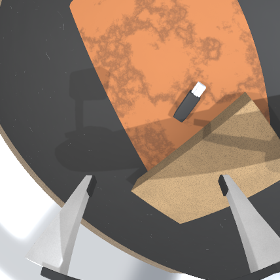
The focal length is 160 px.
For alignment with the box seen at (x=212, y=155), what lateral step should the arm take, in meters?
right 0.07

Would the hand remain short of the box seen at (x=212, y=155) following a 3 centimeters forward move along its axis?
Yes

